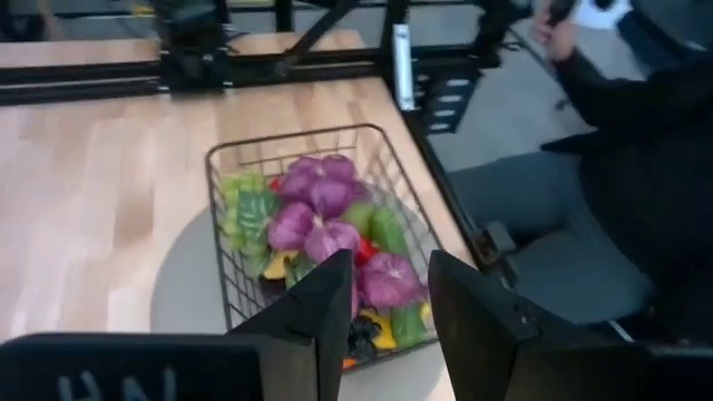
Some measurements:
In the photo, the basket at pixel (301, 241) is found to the left of the gripper.
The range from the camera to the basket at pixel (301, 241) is 0.35 m.
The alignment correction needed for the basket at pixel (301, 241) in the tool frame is 0.07 m to the left and 0.10 m down.
